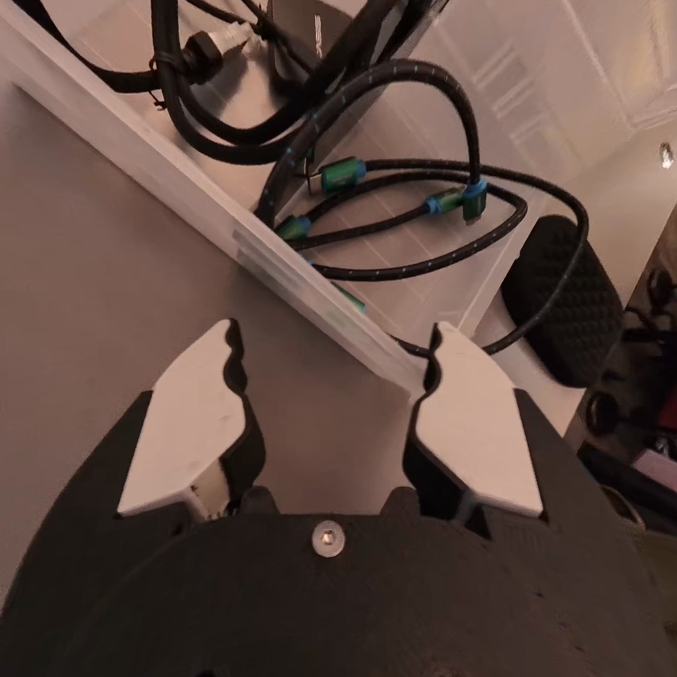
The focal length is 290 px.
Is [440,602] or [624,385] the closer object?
[440,602]

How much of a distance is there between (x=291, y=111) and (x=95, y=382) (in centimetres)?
16.8

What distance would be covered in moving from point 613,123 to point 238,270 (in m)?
0.247

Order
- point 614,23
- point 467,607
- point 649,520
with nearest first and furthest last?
point 467,607, point 614,23, point 649,520

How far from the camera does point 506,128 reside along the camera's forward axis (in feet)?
0.650

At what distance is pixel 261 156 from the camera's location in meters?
0.128

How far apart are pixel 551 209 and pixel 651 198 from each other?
21.7cm

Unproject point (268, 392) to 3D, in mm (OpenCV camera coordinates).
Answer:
(-47, 37, 194)

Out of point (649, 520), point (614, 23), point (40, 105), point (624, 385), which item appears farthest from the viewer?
point (624, 385)

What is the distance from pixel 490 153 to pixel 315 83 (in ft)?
0.582

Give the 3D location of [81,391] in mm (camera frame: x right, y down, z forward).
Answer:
(-139, 29, 155)

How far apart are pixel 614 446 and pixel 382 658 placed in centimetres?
207.7

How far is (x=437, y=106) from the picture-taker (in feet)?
0.757

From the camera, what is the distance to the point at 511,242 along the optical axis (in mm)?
218

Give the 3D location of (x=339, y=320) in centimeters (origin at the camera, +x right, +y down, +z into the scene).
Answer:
(0.1, -0.8, 12.8)

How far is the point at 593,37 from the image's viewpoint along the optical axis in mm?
165

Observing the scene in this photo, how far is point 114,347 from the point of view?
0.161 m

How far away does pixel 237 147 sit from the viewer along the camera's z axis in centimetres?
13.0

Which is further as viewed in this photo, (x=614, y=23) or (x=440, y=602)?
(x=614, y=23)

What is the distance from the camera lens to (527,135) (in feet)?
0.636

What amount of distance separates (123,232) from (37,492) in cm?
14.5

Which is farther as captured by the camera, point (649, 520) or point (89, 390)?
point (649, 520)

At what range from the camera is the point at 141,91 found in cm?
14.4
